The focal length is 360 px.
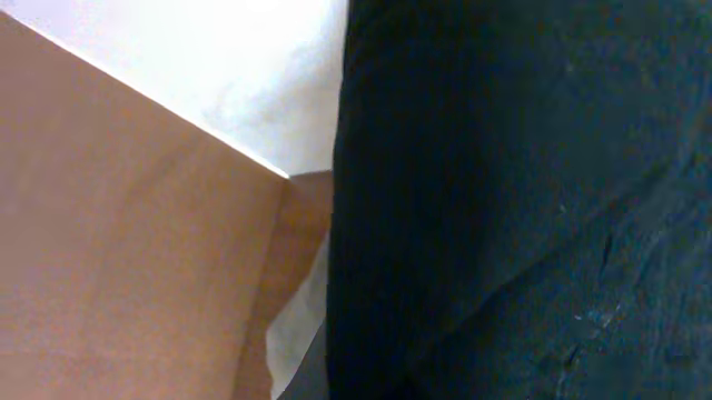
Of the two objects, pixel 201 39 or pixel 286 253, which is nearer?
pixel 201 39

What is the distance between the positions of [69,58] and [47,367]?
27.6cm

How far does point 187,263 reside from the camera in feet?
1.347

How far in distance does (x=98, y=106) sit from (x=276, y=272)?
0.267 m

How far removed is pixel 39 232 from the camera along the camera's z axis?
0.309 m

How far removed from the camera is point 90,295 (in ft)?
1.107

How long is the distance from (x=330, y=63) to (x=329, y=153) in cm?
15.9

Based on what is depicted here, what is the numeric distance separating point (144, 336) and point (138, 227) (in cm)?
11.4

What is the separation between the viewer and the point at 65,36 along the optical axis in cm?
31.4

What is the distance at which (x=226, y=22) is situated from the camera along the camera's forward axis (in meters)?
0.271

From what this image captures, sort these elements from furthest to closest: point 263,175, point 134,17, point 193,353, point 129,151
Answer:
point 263,175 > point 193,353 > point 129,151 > point 134,17

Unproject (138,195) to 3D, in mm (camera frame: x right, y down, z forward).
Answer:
(-227, -6, 372)

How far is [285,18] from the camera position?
257 millimetres

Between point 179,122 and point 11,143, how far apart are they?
0.483 feet

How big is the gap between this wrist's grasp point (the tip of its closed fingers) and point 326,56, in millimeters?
242

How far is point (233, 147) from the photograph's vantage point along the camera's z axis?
0.461 m

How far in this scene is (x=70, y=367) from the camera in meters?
0.324

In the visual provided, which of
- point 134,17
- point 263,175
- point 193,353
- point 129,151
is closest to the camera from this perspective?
point 134,17

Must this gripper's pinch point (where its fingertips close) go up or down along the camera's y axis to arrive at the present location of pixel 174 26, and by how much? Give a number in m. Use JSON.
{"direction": "up", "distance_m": 0.173}

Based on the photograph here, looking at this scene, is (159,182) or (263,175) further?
(263,175)

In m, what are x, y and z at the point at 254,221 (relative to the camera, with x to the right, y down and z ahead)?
(-0.138, 0.028, 0.481)

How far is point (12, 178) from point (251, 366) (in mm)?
310

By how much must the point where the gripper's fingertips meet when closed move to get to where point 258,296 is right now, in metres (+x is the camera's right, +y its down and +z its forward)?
(-0.130, 0.092, 0.381)

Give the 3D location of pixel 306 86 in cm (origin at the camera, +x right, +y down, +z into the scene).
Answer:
(-4.6, -10.4, 32.5)

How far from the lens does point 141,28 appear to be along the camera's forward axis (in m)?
0.293

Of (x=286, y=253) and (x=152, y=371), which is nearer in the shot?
(x=152, y=371)
